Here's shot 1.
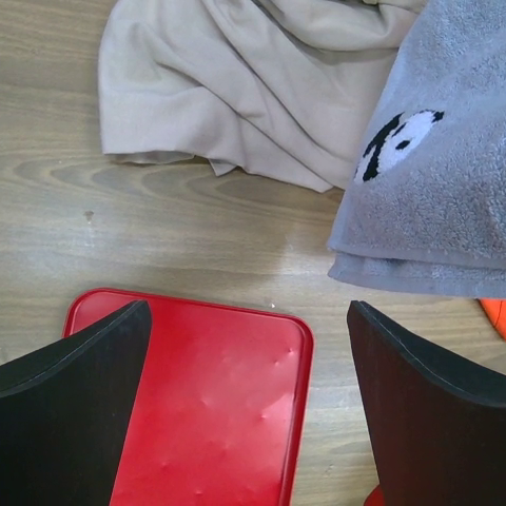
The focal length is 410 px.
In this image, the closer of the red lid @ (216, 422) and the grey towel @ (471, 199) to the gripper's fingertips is the grey towel.
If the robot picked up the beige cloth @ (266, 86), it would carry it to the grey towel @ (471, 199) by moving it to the right in the frame.
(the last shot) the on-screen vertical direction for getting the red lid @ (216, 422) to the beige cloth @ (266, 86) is up
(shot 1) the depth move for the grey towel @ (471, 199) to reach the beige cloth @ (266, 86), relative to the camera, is farther
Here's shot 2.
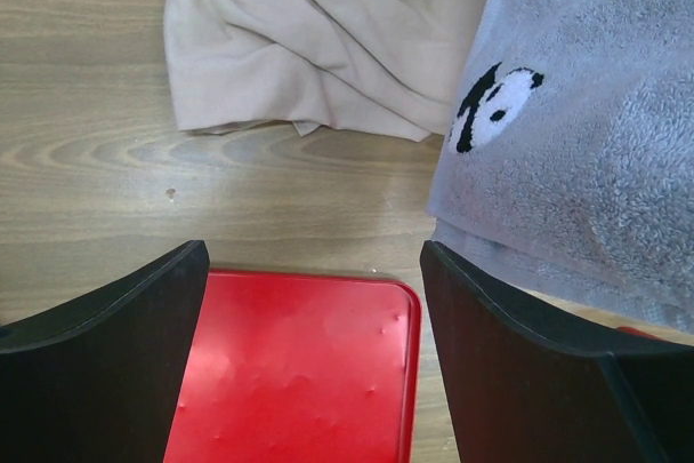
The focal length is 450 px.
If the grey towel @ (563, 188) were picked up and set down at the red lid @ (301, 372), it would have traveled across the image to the left.
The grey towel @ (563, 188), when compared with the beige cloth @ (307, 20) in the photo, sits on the right.
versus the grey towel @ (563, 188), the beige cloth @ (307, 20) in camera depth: farther
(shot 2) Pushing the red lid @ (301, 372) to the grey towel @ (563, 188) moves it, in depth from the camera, closer
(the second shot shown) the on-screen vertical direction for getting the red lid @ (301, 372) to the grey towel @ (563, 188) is up
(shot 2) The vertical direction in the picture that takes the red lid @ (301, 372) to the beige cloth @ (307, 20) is up.
